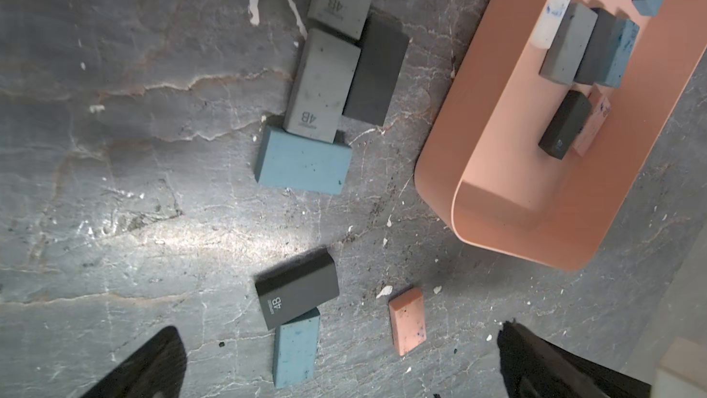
Query: If the dark eraser near x=573, y=112 slid steadily leftward across the picture while the dark block near x=384, y=42 stayed put, would their side-to-side gap shrink at first?
Result: Yes
Query: From the camera's viewpoint, would 'go left of the dark block near x=384, y=42' be a good hint for finding the dark eraser near x=573, y=112?
Result: No
Query: If y counts upward from the bottom of the image, does min(y of the dark eraser near x=573, y=112, y of the dark block near x=384, y=42) equal the y of the dark eraser near x=573, y=112?
Result: Yes
Query: With one ping from a sonar on the camera, would it pick up the echo off the dark block near x=384, y=42 after the one off the dark eraser near x=573, y=112?
Result: No
Query: If the dark eraser near x=573, y=112 and the blue eraser near x=301, y=162 were towed in a line straight toward the camera, would the dark eraser near x=573, y=112 be in front?
Result: No
